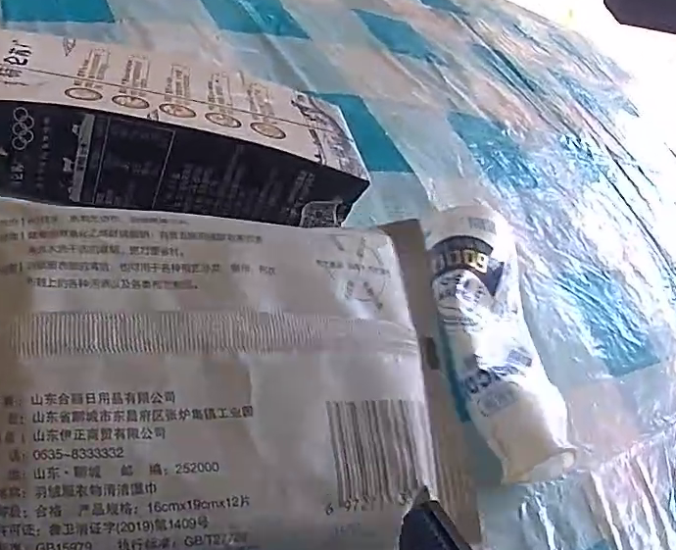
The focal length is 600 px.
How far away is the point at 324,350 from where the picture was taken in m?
0.15

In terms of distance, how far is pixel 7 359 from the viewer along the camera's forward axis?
111mm

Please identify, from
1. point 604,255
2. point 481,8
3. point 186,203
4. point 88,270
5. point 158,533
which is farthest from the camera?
point 481,8

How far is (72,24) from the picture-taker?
248 mm

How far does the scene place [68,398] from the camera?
11.3 centimetres

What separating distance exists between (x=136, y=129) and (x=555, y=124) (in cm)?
34.1

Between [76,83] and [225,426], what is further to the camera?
[76,83]

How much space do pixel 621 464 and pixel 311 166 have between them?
0.540ft

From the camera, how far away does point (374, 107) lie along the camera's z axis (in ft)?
0.98

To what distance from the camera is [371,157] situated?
26.4 cm

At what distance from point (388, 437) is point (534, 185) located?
0.746 feet

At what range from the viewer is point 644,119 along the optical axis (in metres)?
0.58

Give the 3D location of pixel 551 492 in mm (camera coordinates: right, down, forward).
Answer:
(76, 69, 187)

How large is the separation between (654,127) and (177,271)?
24.36 inches

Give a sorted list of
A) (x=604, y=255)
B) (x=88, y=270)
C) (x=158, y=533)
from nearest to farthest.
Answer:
(x=158, y=533)
(x=88, y=270)
(x=604, y=255)

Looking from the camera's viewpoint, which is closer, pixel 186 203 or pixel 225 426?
pixel 225 426

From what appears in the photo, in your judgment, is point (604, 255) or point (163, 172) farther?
point (604, 255)

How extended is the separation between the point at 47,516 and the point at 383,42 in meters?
0.34

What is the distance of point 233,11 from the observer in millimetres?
316

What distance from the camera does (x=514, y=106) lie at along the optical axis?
15.50 inches

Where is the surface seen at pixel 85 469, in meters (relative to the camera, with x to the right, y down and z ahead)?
(-0.049, 0.039, 0.107)

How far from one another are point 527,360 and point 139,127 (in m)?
0.13

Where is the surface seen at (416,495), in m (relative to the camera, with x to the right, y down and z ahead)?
(0.021, 0.051, 0.136)
